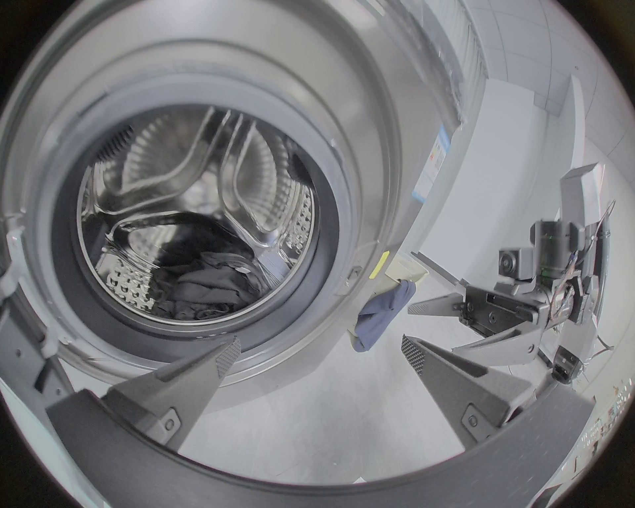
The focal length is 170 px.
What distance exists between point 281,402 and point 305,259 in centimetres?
47.2

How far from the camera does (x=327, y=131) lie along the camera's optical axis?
0.116 metres

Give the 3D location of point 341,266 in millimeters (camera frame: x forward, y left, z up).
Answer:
(225, -31, -16)

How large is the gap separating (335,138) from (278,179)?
33.1 centimetres

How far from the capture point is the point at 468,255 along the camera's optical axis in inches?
70.46

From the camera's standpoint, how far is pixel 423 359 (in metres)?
0.073

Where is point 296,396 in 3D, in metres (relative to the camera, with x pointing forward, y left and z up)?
(0.445, 0.066, -0.448)

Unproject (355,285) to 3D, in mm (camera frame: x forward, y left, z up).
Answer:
(283, -63, -53)

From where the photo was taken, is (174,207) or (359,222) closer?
(359,222)

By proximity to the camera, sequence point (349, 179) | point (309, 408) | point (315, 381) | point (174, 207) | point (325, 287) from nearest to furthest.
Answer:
point (349, 179)
point (325, 287)
point (174, 207)
point (309, 408)
point (315, 381)

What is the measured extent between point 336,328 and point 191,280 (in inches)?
12.50

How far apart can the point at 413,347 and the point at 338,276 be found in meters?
0.156

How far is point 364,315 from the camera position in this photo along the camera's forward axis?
24.37 inches

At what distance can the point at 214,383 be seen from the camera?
0.223ft

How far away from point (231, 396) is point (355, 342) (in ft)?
1.752

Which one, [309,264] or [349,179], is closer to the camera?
[349,179]

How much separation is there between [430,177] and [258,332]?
368 mm

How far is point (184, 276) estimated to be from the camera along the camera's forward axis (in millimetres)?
301

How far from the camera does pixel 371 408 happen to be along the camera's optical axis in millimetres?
461

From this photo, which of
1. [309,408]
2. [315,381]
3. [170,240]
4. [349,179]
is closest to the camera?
[349,179]

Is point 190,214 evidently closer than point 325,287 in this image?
No

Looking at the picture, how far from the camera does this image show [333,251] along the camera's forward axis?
21.2 centimetres

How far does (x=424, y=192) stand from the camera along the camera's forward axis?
0.777 feet
